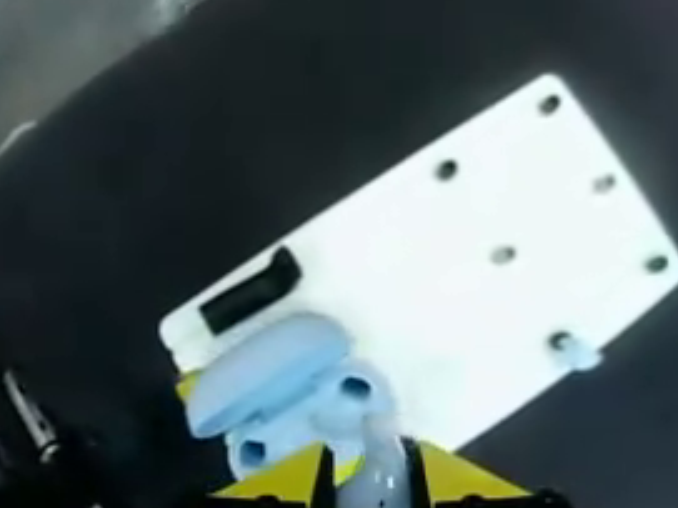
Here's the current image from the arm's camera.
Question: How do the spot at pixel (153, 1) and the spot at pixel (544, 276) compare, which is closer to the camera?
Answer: spot at pixel (544, 276)

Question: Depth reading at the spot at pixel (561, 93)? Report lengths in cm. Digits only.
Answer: 30.6

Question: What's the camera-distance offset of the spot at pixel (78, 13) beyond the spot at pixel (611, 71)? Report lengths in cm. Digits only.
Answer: 91.0

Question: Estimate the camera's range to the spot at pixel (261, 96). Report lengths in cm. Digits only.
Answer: 33.1

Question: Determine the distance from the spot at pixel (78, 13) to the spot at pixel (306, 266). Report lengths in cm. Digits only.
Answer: 132.9

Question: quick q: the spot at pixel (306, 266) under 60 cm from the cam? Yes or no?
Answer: yes

